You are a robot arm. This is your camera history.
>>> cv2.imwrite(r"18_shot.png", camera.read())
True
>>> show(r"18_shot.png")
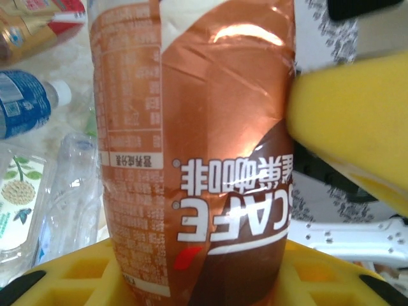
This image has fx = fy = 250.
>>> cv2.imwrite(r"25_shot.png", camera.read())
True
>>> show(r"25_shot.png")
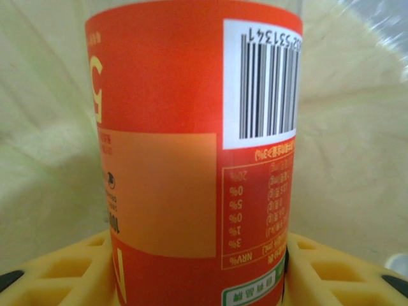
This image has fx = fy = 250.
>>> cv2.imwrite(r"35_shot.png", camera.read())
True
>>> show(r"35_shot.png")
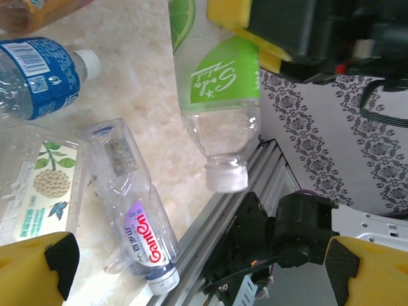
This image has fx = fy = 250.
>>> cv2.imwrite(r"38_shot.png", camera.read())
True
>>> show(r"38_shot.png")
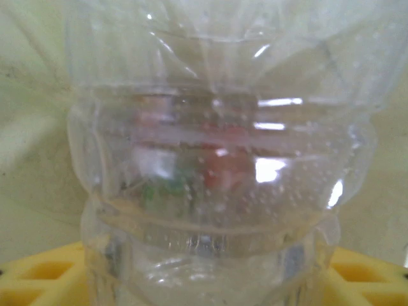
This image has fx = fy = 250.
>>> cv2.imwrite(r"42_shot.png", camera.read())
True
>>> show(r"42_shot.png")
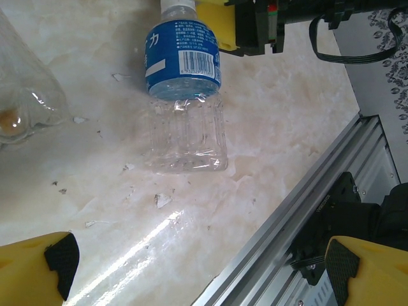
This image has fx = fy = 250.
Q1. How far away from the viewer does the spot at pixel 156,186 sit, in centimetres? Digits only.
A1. 22.7

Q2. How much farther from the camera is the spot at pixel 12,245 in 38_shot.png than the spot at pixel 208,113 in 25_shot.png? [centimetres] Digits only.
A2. 11.2

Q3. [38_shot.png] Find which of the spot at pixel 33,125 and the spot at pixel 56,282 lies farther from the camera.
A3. spot at pixel 33,125

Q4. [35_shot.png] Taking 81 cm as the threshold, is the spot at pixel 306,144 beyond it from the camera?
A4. no

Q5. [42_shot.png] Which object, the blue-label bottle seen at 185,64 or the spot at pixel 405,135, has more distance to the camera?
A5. spot at pixel 405,135

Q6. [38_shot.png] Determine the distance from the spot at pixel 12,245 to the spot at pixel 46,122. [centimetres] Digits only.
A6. 9.4

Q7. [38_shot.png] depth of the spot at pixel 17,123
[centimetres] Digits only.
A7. 17.3

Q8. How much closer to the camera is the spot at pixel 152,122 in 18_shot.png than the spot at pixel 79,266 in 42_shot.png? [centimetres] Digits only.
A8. 12.7

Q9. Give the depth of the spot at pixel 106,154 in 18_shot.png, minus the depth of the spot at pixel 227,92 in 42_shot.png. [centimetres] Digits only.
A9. -22.5

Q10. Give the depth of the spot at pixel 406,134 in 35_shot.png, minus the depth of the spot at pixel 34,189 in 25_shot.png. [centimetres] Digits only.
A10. 29.2

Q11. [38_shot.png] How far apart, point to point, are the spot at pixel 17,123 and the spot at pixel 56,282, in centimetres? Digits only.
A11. 15.6

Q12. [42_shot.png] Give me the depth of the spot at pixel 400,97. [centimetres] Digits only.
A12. 51.0

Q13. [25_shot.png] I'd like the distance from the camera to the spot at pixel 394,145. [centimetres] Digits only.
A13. 11.0

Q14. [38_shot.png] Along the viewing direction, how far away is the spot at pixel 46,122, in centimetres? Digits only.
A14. 20.1

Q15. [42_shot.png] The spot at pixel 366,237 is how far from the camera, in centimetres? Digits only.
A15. 31.3

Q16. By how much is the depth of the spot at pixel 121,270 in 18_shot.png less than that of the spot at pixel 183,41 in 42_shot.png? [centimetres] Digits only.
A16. 12.3

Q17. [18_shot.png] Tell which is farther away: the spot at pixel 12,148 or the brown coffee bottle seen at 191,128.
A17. spot at pixel 12,148

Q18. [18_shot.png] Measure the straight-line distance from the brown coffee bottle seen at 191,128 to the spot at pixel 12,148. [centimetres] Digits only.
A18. 23.5

